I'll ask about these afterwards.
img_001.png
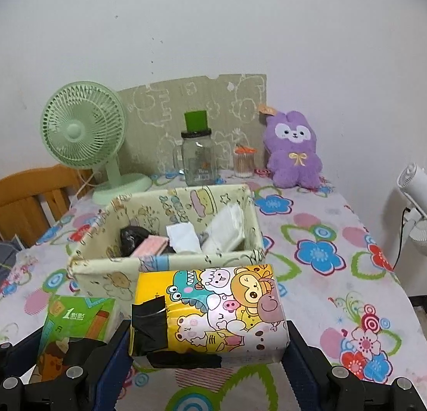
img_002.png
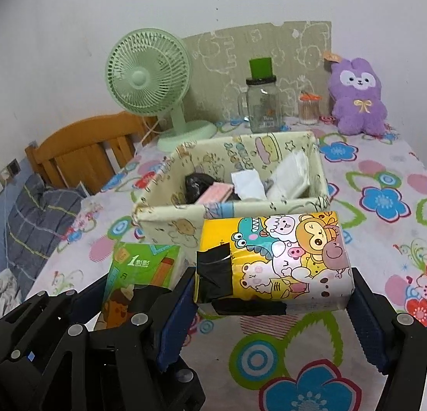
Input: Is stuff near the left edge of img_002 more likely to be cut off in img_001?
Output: Yes
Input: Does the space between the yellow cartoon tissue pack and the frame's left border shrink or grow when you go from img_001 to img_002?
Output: Grow
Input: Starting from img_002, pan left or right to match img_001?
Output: Right
